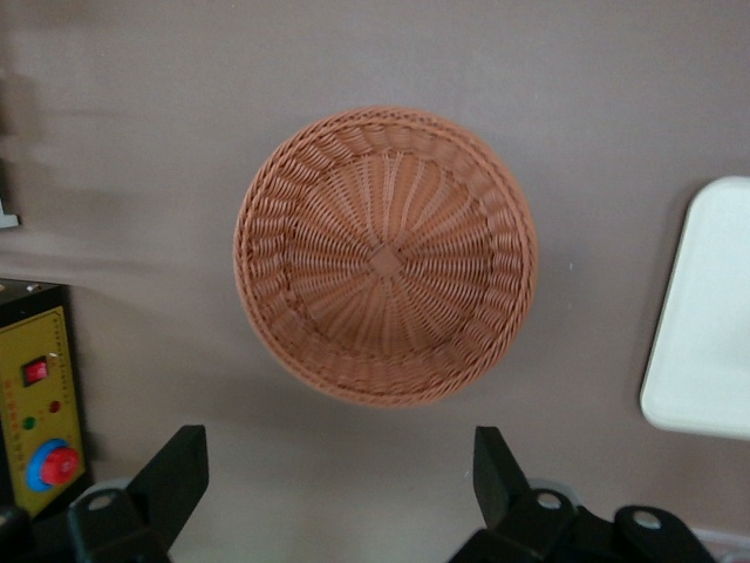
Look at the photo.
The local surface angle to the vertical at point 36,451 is 1°.
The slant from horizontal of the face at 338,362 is 62°.
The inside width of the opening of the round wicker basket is 275 mm.
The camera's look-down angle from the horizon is 74°.
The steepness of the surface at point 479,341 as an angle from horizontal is 55°.
